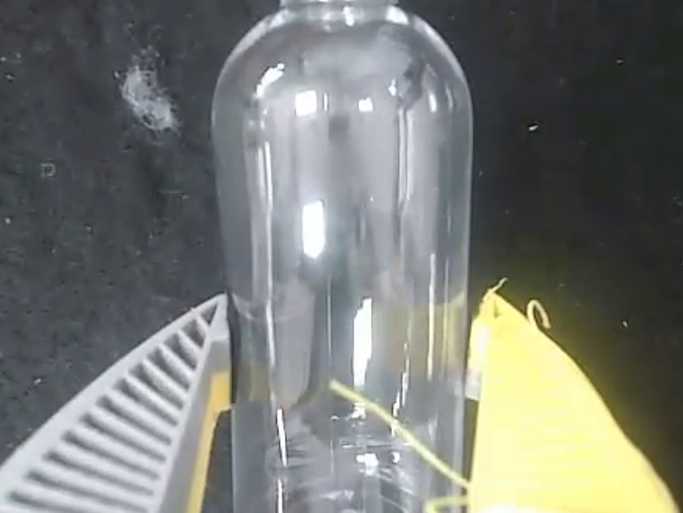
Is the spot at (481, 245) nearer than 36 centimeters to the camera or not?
Yes.
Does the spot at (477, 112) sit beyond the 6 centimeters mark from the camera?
Yes.
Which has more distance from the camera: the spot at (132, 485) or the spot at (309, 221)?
The spot at (309, 221).
